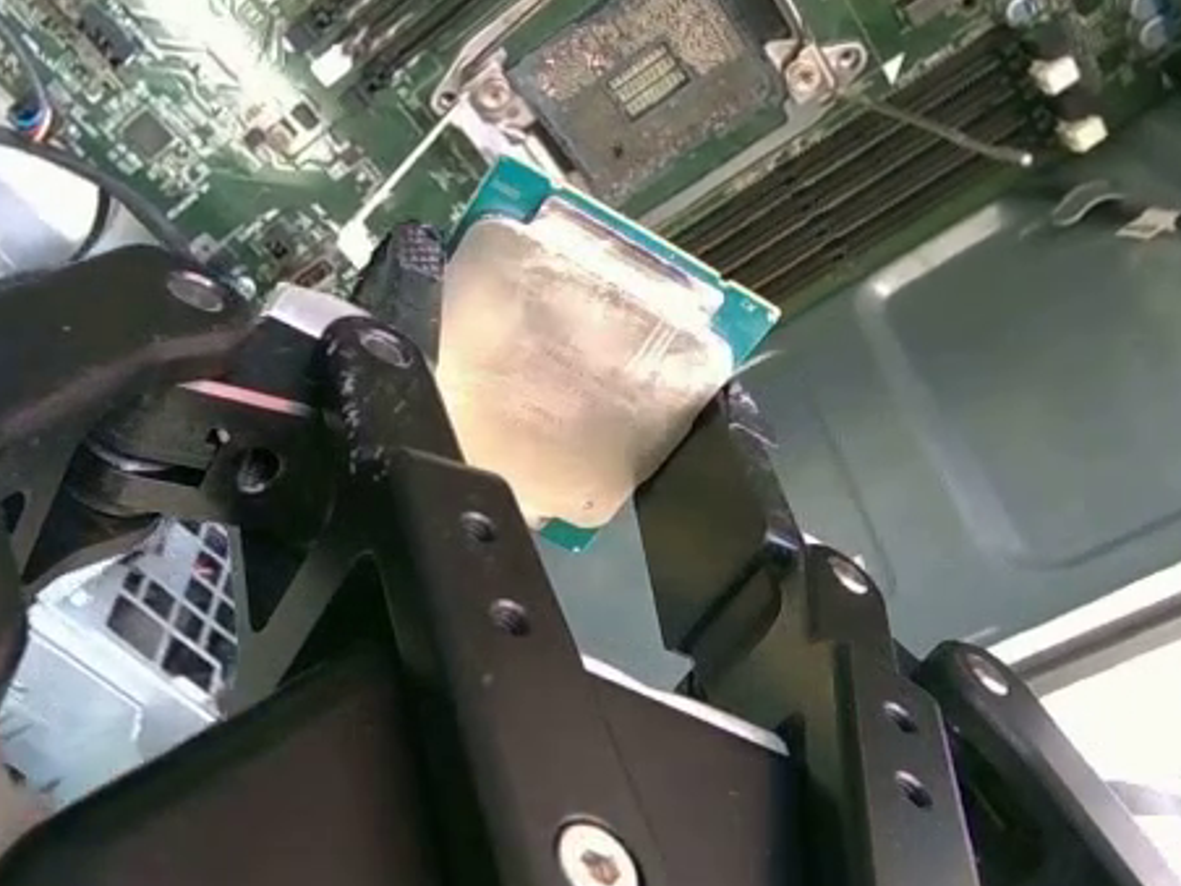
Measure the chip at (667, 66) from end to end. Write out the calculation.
Actual span ≈ 5.7 cm
Endpoints: (560, 143), (739, 16)
Span in the image = √((739 - 560)² + (143 - 16)²) = 219 px
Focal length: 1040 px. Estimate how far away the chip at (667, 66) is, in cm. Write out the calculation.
Depth = focal length × actual span / span in the image = 1040 × 5.7 / 219 = 27.1 cm
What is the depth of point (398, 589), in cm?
8.1
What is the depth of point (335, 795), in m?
0.066
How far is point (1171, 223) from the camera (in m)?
0.256
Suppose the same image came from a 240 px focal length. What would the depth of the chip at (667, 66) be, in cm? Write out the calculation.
Depth = focal length × actual span / span in the image = 240 × 5.7 / 219 = 6.2 cm
